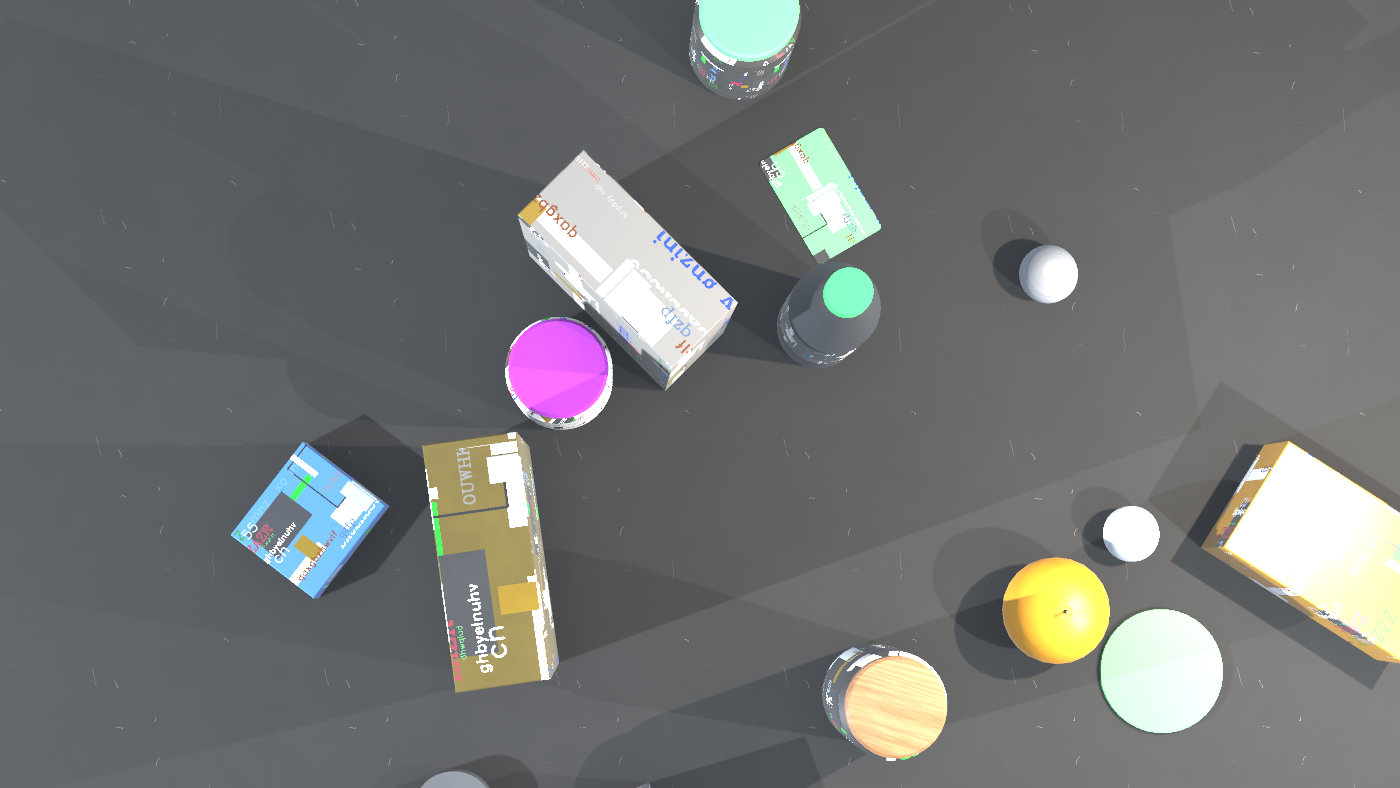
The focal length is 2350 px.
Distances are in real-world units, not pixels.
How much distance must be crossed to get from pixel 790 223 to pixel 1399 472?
47.7 centimetres

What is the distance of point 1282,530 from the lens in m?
1.634

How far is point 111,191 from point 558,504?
39.1 cm

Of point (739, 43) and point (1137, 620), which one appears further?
point (1137, 620)

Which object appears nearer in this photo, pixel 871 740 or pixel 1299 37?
pixel 871 740

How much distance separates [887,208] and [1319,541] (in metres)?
0.385

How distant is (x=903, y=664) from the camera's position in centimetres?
153.1

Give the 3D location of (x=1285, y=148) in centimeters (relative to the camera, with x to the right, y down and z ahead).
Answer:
(42.8, -17.9, 171.8)

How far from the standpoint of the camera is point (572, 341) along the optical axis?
1.587 metres

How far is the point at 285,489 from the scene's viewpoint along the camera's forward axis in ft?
5.409

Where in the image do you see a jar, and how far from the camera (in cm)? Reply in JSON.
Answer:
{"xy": [885, 701], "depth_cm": 152.9}

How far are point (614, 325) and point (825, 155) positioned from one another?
0.233 m

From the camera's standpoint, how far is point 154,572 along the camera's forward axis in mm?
1669

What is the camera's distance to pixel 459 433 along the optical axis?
5.523 ft

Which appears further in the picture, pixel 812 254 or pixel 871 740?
pixel 812 254

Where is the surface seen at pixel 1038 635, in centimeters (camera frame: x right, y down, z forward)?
(23.4, 16.7, 162.6)

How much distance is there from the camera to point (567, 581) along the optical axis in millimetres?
1679

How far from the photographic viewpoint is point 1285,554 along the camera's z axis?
5.358ft
